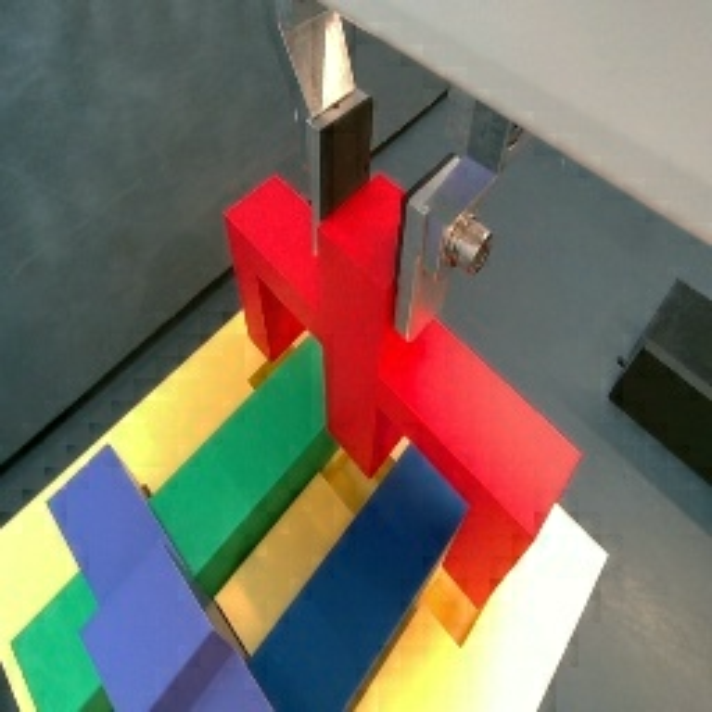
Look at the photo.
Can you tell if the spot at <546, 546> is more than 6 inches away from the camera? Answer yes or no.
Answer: yes
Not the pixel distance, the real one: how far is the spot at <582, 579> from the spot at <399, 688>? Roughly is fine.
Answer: Straight line: 4 inches.
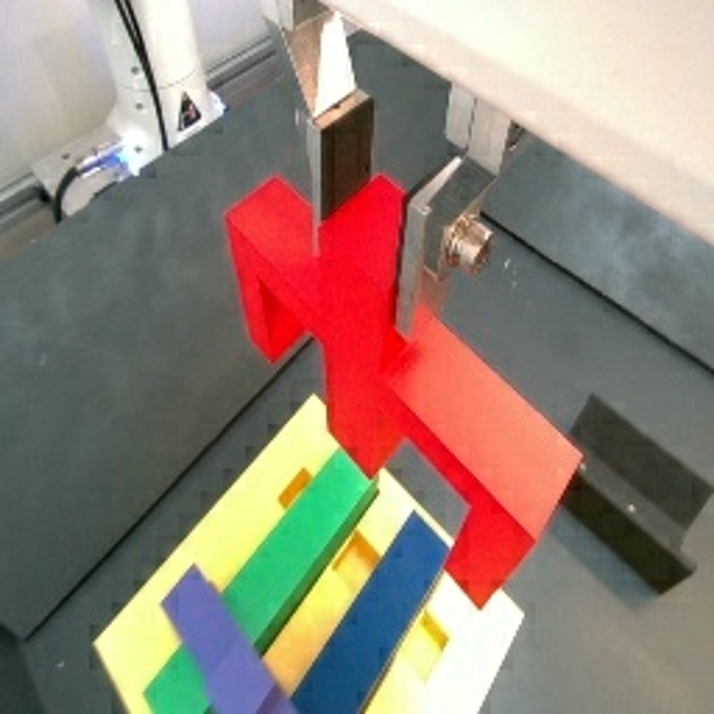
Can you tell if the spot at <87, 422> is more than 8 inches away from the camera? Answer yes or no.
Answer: yes
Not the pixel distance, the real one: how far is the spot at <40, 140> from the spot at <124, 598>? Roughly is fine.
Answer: Straight line: 22 inches.
